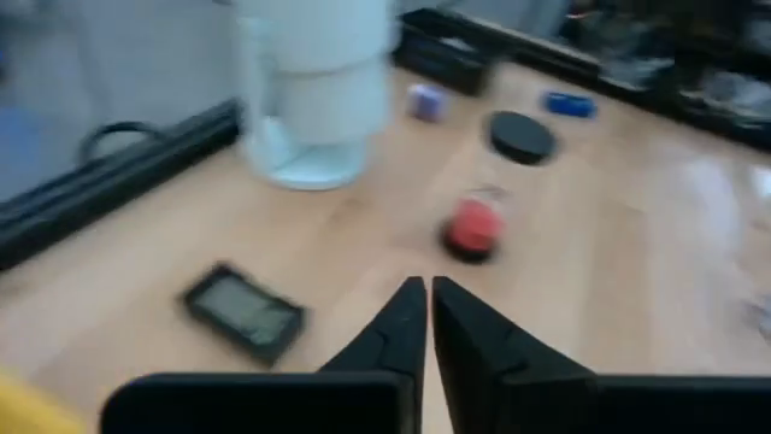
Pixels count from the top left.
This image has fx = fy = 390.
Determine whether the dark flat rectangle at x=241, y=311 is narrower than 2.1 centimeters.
no

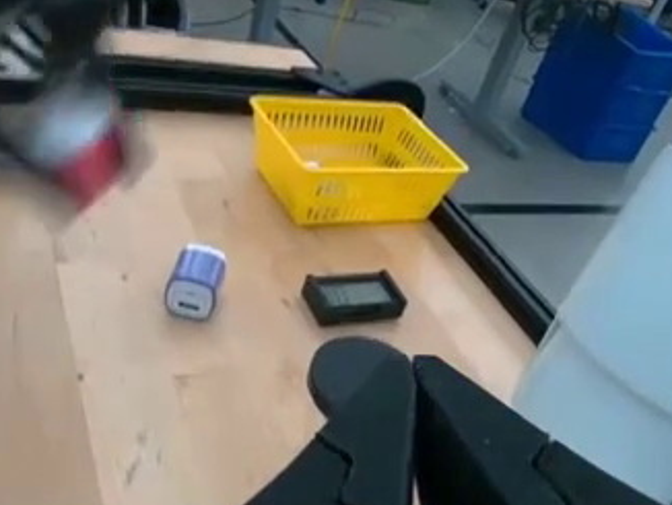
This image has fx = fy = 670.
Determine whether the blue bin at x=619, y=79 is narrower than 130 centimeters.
yes

